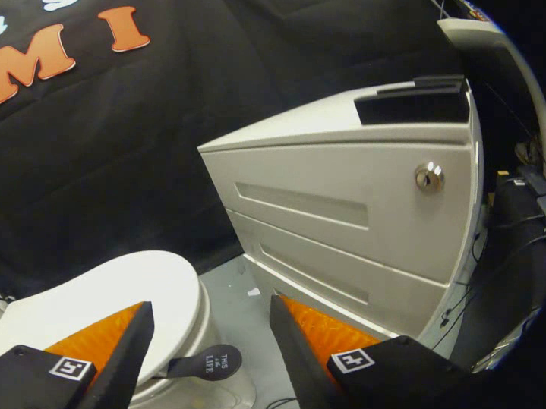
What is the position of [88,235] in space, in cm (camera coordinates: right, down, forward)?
(-81.4, 16.5, 88.4)

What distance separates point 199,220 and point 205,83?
0.777 metres

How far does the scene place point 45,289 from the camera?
80.4cm

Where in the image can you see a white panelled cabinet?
(347,203)

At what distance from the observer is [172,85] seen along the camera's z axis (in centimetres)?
92.5

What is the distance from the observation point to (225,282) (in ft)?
3.526

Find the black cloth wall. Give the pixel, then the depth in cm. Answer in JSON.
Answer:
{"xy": [142, 149], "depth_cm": 93.1}

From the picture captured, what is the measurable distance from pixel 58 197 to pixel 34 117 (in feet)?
1.386

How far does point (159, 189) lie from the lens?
1.029 metres

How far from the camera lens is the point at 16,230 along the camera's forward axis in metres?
0.655

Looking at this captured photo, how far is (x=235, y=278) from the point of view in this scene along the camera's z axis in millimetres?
1093

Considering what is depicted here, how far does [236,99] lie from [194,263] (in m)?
1.013

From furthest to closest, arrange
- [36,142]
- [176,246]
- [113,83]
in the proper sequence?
[176,246] → [113,83] → [36,142]

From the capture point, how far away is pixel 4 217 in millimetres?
601

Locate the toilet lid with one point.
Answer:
(111,291)

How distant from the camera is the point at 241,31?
1.029 metres

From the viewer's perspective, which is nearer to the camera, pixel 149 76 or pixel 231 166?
pixel 231 166

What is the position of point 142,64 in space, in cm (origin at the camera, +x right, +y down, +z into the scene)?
(-52.1, -71.7, 81.5)

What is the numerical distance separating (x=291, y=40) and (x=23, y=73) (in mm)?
1238

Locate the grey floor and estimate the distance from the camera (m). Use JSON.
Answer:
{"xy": [233, 287], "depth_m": 1.037}

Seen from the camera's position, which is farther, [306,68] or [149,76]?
[306,68]

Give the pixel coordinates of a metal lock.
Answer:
(428, 177)
